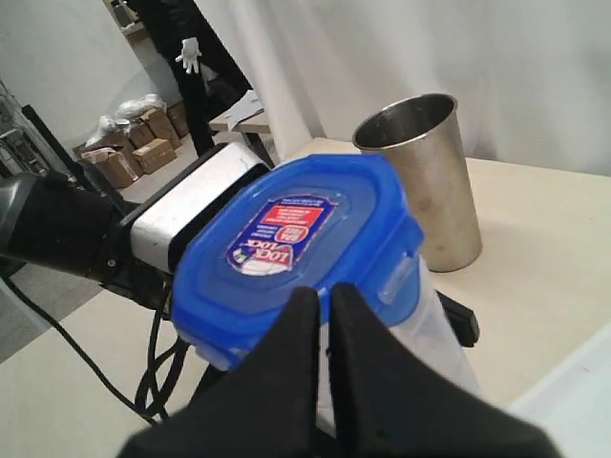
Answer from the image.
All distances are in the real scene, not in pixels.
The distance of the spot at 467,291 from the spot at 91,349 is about 436 mm.
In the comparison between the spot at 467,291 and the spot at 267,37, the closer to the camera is the spot at 467,291.
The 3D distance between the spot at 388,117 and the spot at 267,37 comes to 386 mm.
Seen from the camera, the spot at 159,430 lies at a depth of 56 mm.
